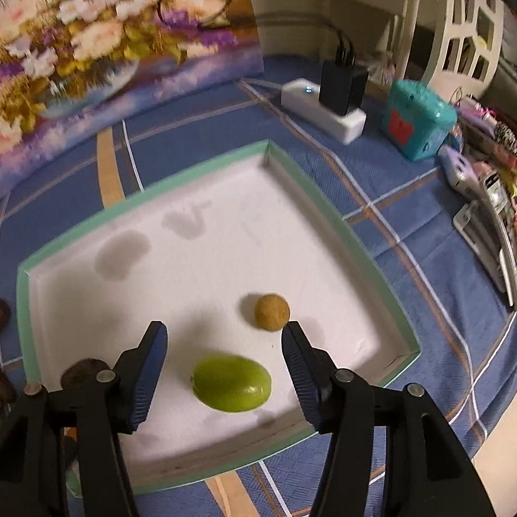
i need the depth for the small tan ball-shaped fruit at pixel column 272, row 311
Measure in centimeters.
17 cm
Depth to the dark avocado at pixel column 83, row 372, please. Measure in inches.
6 in
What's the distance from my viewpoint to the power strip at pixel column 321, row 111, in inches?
10 in
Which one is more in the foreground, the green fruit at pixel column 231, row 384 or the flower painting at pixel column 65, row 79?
the green fruit
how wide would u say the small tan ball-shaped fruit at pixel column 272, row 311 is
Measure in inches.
1 in
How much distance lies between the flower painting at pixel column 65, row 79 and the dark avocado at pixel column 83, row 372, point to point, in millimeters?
368 mm
